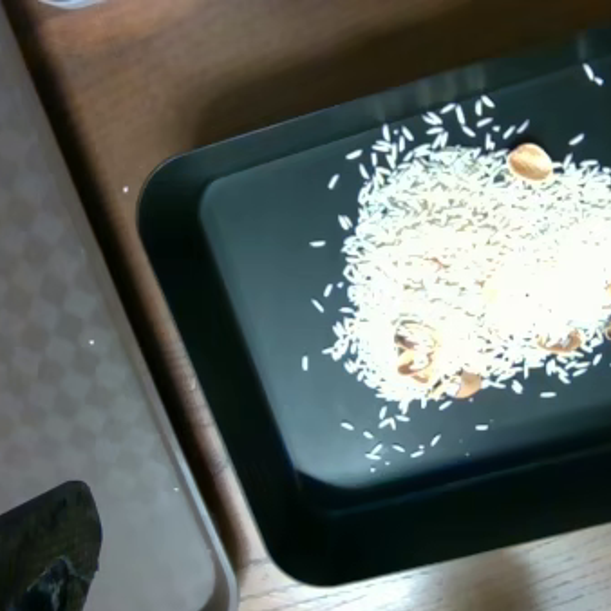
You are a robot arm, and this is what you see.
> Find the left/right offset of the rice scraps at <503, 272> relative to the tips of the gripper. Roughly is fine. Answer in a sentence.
The lateral move that lines the hand up with the rice scraps at <503, 272> is 5 cm to the right.
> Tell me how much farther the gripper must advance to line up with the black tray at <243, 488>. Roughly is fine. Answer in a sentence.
Depth-wise, along the approach, the black tray at <243, 488> lies in front of the fingers by 12 cm.
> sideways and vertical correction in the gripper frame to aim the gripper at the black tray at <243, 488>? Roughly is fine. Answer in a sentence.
Move the gripper 6 cm to the left and 9 cm down.
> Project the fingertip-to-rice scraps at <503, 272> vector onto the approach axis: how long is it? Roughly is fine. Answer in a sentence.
The axial distance from the jaws to the rice scraps at <503, 272> is 16 cm.
